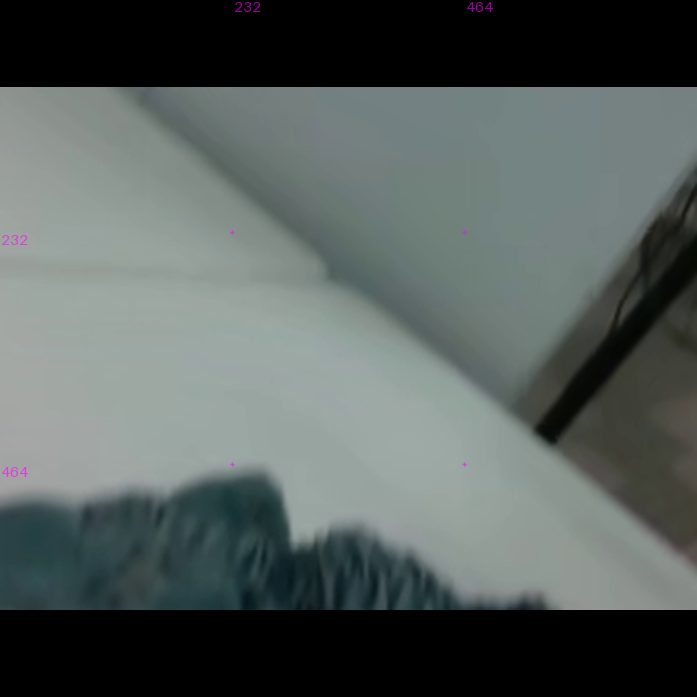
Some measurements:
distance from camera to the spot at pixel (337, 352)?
29.7 inches.
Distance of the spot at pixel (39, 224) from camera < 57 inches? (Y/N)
Y.
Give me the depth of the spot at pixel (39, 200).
26.7 inches.
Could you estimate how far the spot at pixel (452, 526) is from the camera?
25.0 inches.
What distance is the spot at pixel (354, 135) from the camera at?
38.2 inches.
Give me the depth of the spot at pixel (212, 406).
23.2 inches.
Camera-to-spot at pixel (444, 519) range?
25.1 inches.
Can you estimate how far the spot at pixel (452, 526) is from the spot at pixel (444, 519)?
0.2 inches.
